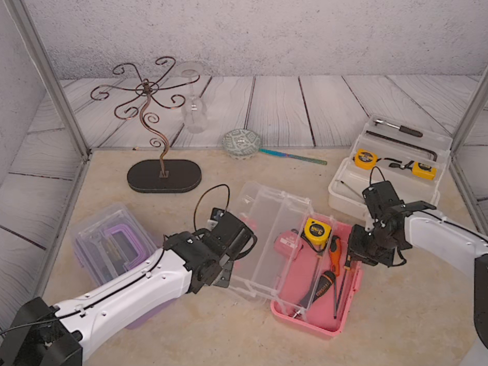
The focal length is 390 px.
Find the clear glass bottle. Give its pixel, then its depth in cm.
(195, 113), 107.0 cm
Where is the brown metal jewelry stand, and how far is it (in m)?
(164, 175), 1.144 m
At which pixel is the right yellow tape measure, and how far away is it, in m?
(430, 174), 1.039 m
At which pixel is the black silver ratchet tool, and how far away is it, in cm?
(376, 121), 113.8 cm
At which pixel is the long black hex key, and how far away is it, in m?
(434, 154), 1.062 m
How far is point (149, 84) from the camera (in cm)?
92.9
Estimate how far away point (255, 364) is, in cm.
82.8
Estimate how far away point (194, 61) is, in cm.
104.4
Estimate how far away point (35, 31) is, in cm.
96.0
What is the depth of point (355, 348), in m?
0.846
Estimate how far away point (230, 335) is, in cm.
86.4
